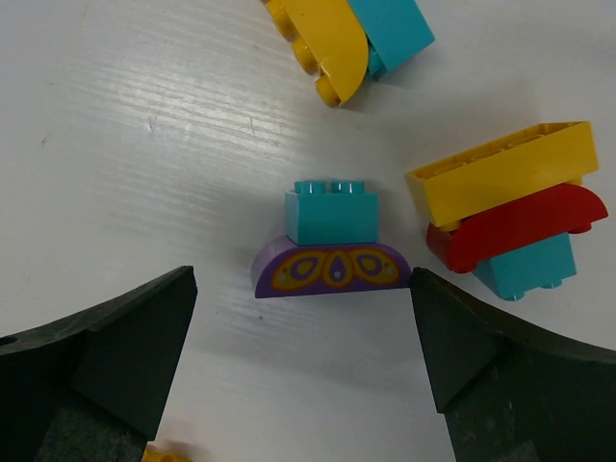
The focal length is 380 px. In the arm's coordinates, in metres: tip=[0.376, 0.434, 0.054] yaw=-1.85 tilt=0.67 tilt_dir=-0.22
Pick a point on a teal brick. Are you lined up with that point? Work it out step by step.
Teal brick: pixel (339, 214)
Spot straight below the gripper: (301, 276)
Offset right in the image ≈ 0.015 m
Offset up in the image ≈ 0.024 m
Image right, in the arm's axes = (cos(yaw), sin(yaw)) = (cos(-1.85), sin(-1.85)) = (-0.276, -0.961)
Image up, in the arm's axes = (-sin(yaw), cos(yaw)) = (0.961, -0.276)
Move = offset right · image right + offset up · image up = 0.015 · (-0.276, -0.961) + 0.024 · (0.961, -0.276) = (0.019, -0.021) m
New position = tip + move = (0.376, 0.434) + (0.019, -0.021) = (0.395, 0.413) m
Length of the move = √(0.019² + (-0.021)²) = 0.028 m
Lined up (within 0.02 m)? 0.028 ≥ 0.02, so no
